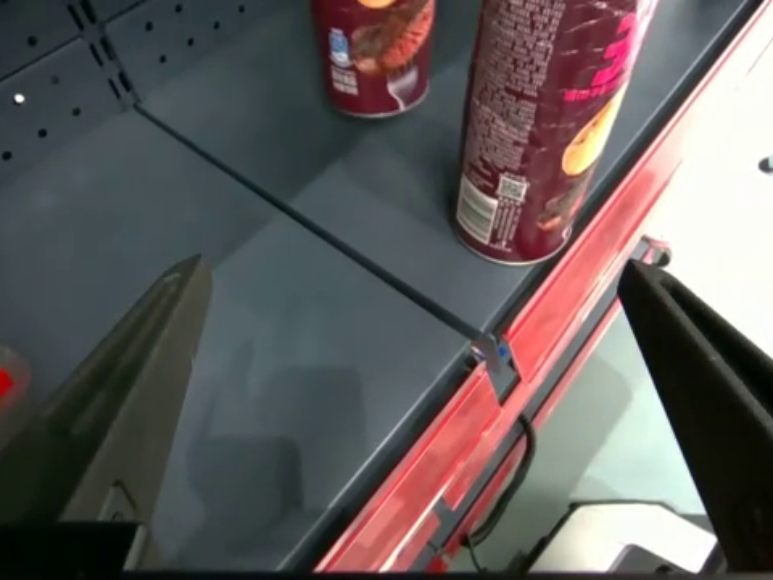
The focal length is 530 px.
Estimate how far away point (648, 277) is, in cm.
12.0
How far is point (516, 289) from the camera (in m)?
0.279
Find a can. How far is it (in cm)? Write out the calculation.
Position in the image: (374, 34)
Endpoints: (322, 58), (429, 58)
Span in pixels = 429 - 322 = 107 px
Real span ≈ 6.4 cm
Distance from the camera = focal length * real span / span in pixels = 530 * 6.4 / 107 = 31.7 cm
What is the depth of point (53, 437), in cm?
7.8
